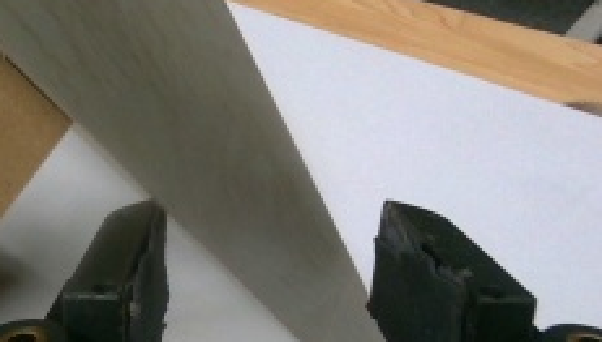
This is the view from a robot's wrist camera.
- Give me the direct distance from the surface at (394, 69) to the surface at (358, 84).
- 26 millimeters
- I'm wondering how far the surface at (113, 291) is from the surface at (58, 124).
- 94 millimeters
- Range to the surface at (58, 124)?
- 149 millimeters
- Find the distance between the surface at (207, 306) and the camera.
- 229 millimeters
